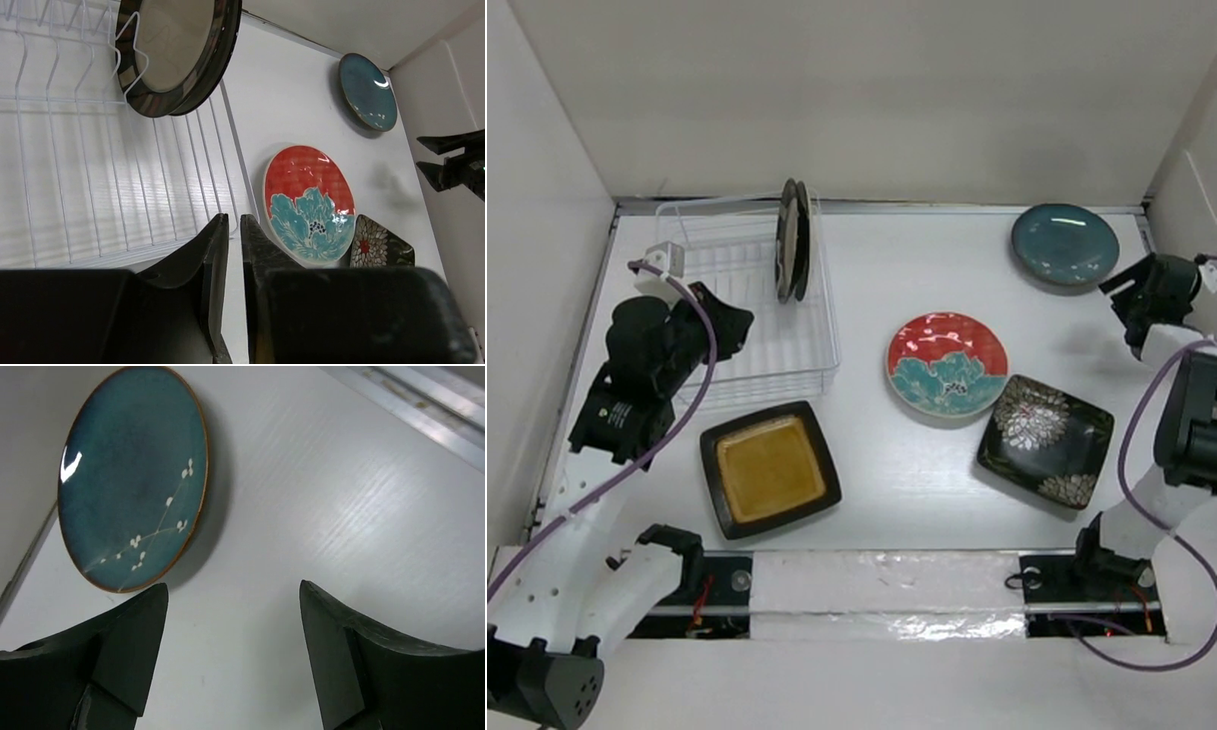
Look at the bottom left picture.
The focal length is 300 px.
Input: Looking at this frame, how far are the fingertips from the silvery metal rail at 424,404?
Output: 16.5 centimeters away.
